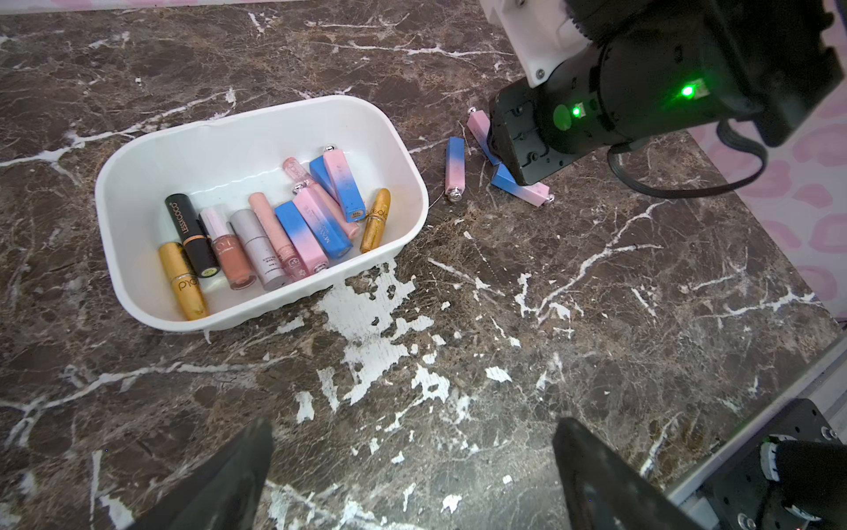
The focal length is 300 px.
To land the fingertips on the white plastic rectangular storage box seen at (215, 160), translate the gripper 192 mm left, 41 mm up and 235 mm forward.
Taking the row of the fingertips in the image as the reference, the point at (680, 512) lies below it.
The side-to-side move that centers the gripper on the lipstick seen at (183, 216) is 211 mm left.
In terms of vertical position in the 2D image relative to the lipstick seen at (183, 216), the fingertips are further down.
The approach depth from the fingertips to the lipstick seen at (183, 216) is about 197 mm.
